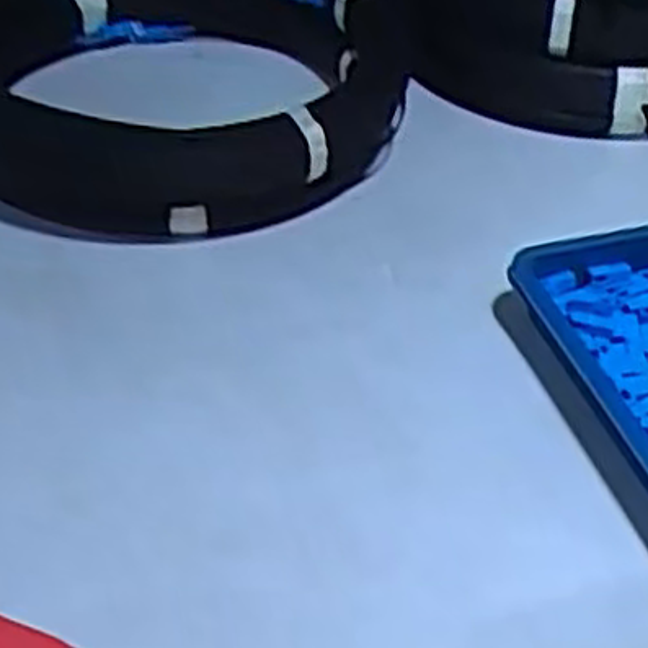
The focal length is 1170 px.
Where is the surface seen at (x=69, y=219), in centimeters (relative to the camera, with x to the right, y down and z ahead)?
(-14.7, -6.0, 70.6)

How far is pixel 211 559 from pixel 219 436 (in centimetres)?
7.9

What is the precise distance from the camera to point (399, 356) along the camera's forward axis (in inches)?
25.09

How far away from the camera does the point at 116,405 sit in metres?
0.62

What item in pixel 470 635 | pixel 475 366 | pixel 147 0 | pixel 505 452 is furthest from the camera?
pixel 147 0

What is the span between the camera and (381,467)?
22.42 inches

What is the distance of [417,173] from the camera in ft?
2.58

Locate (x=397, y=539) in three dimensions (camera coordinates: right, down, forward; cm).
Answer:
(3.4, 9.9, 53.4)

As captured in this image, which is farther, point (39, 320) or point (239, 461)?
point (39, 320)

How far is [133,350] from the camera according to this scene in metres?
0.64

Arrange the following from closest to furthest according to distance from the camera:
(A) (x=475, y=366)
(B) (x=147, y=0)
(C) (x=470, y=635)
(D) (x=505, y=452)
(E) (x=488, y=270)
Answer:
(C) (x=470, y=635) < (D) (x=505, y=452) < (A) (x=475, y=366) < (E) (x=488, y=270) < (B) (x=147, y=0)

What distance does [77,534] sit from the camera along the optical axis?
1.837 feet

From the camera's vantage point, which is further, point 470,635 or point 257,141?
point 257,141

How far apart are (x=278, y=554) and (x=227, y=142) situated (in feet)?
0.80

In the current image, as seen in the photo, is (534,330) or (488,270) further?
(488,270)

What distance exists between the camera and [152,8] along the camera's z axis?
87.6 cm

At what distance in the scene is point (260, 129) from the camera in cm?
67.4

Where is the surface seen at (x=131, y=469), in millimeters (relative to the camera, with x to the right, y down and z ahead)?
(-95, 72, 585)

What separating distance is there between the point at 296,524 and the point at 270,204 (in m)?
0.22

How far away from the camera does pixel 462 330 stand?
0.66 meters

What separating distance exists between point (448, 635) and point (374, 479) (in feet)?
0.31

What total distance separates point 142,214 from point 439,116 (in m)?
0.27

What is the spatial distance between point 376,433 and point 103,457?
0.14 m
